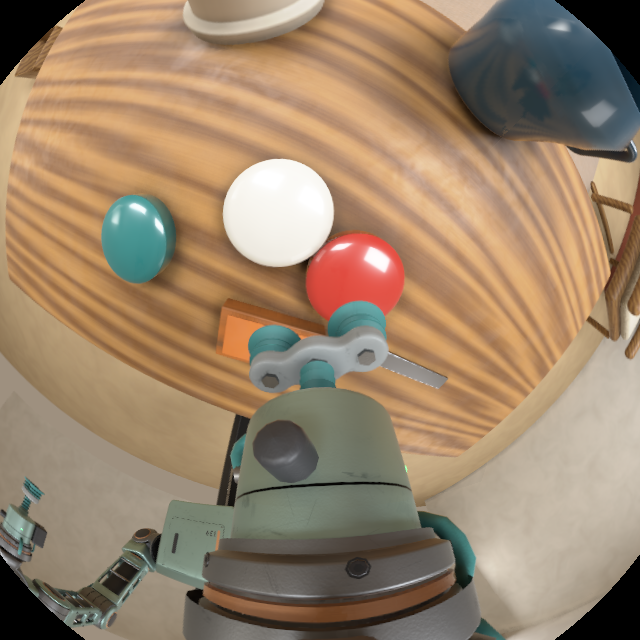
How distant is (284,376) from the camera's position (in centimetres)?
11.4

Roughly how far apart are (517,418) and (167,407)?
3.770 metres

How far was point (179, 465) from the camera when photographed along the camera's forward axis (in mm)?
2151

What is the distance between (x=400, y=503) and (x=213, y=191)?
310 millimetres

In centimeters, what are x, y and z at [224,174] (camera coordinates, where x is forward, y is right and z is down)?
(22.6, -11.1, -16.9)

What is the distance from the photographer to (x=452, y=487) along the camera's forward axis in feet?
9.900

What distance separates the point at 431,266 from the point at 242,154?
0.278 m

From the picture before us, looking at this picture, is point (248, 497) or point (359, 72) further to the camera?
point (359, 72)

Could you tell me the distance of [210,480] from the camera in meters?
2.336

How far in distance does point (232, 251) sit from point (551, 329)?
0.669 m

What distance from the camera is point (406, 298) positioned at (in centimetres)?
32.0

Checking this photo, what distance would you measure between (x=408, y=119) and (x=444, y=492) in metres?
4.902

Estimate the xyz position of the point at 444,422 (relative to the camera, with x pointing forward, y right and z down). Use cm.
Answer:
(49.2, 30.4, 25.0)

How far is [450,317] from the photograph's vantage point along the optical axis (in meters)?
0.340

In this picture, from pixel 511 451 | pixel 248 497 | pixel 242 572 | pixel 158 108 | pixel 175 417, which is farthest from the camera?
pixel 511 451

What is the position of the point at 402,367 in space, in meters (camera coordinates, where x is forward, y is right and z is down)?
(0.376, 0.137, 0.079)

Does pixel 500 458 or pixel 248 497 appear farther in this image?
pixel 500 458

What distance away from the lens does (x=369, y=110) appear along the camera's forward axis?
7.67 inches

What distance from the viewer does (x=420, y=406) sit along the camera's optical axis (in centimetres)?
44.7

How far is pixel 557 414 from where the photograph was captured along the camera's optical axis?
1.988 m

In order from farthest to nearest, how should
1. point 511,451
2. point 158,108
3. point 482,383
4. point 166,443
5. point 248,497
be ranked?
point 511,451
point 166,443
point 482,383
point 158,108
point 248,497

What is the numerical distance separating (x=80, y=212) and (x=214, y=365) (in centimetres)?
35.2
